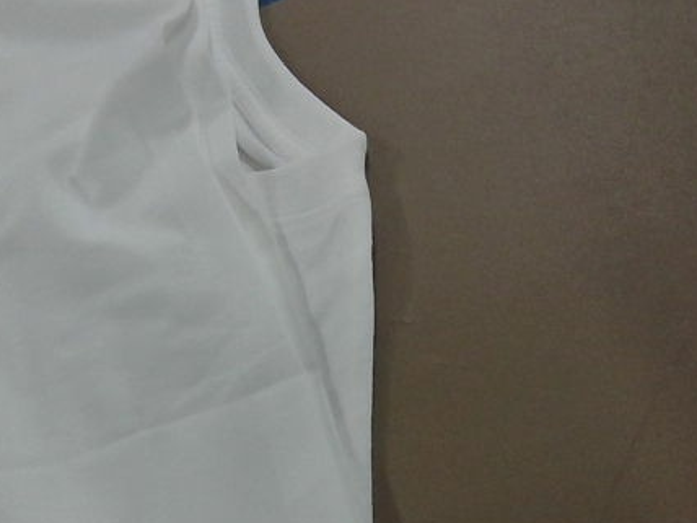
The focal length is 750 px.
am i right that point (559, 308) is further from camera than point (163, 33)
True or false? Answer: False
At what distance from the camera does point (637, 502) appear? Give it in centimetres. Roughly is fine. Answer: 22
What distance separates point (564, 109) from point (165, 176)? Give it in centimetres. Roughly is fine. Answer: 15
